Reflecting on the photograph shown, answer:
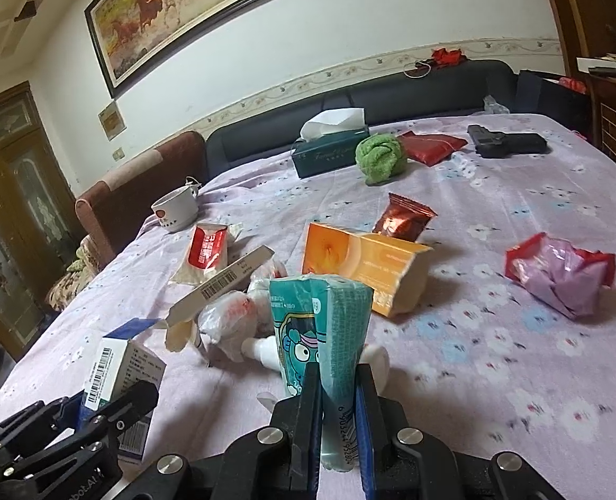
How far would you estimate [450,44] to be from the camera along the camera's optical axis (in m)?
1.326

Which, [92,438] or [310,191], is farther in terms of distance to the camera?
[310,191]

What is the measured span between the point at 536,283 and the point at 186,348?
10.87 inches

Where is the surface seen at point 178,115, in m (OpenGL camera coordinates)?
(-0.955, 1.005, -2.119)

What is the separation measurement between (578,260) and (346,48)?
1.807 meters

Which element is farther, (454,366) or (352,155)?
(352,155)

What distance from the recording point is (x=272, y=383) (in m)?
0.198

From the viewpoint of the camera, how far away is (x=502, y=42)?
3.929 feet

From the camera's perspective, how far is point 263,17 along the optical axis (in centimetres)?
156.8

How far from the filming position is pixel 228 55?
176.6cm

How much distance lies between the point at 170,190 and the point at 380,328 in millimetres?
1909

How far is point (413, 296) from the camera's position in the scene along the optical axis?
21.0 cm

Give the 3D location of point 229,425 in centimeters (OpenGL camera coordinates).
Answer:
(-5.1, -10.8, -17.8)

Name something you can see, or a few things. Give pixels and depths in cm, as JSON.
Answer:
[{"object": "teal tissue pack", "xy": [324, 330], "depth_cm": 10.0}, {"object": "dark red snack packet", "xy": [403, 217], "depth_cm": 24.5}]

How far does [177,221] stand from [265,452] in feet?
1.874

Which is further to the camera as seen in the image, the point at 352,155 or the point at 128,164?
the point at 128,164

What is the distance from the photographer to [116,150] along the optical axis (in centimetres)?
249.0

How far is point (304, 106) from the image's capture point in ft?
5.339
